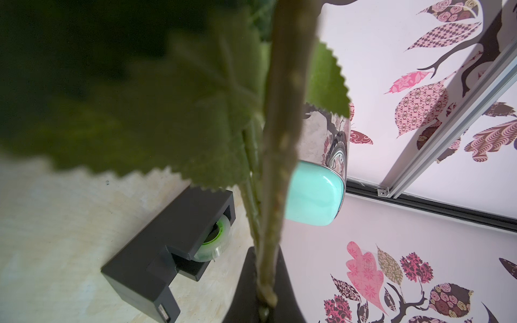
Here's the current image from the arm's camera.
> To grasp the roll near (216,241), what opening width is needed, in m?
That'd be about 0.022 m.
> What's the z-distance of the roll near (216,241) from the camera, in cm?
The roll near (216,241) sits about 18.0 cm away.
